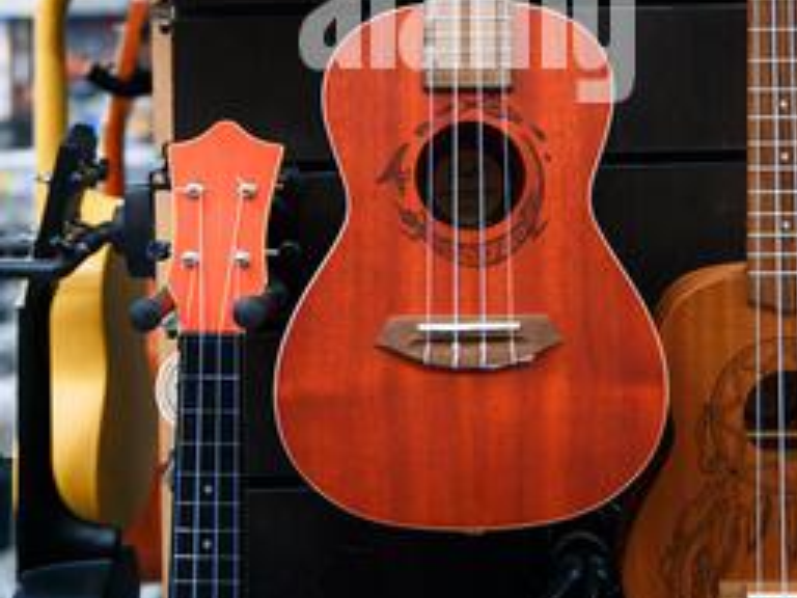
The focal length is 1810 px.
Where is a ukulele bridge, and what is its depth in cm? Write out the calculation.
Location: (471, 341)
Opposite edges: (378, 341), (558, 341)
Apparent size = 558 − 378 = 180 px
True size ≈ 10.0 cm
Distance = focal length × true size / apparent size = 1810 × 10.0 / 180 = 100.6 cm
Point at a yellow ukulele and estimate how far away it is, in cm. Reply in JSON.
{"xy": [91, 313], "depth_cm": 119.6}
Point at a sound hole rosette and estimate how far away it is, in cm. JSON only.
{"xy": [739, 412], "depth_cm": 103.8}
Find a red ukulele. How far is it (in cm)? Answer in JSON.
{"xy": [465, 154], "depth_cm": 104.5}
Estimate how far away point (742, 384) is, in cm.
104.0
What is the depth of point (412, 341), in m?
1.002
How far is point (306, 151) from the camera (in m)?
1.176
